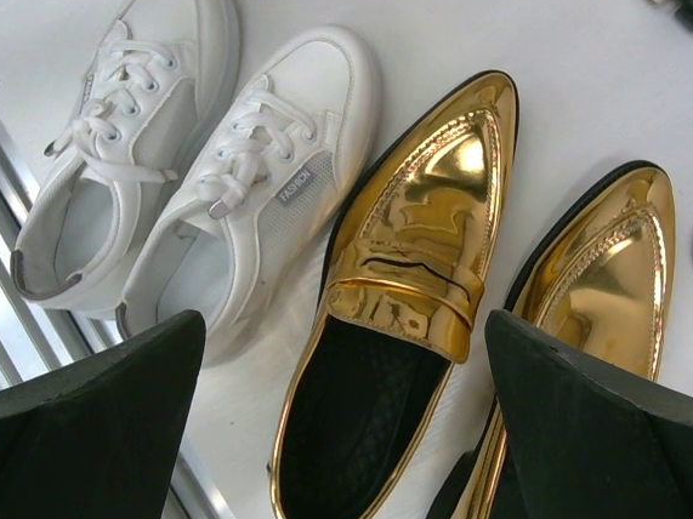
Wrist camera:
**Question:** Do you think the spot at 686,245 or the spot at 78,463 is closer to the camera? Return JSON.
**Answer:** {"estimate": "spot at 78,463"}

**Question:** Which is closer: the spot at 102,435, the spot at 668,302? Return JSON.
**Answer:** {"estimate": "spot at 102,435"}

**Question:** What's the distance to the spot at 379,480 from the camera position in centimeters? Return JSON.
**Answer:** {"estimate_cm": 24.6}

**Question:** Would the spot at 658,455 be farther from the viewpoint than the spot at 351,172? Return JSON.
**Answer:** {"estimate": false}

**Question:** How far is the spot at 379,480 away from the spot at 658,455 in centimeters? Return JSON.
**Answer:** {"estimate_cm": 20.1}

